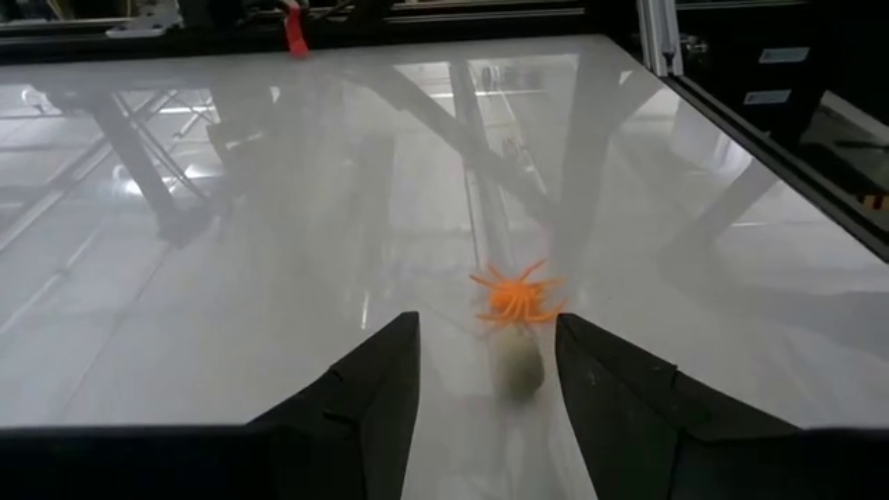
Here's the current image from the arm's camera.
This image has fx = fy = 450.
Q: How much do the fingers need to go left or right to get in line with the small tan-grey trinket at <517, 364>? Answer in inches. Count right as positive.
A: +0.4
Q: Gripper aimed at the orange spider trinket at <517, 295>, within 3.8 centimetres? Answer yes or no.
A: yes
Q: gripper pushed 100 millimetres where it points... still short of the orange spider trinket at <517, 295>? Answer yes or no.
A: no
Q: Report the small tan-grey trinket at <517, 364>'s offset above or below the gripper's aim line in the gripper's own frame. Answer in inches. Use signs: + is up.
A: -1.0
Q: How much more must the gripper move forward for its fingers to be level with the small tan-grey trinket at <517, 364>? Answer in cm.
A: 2.3
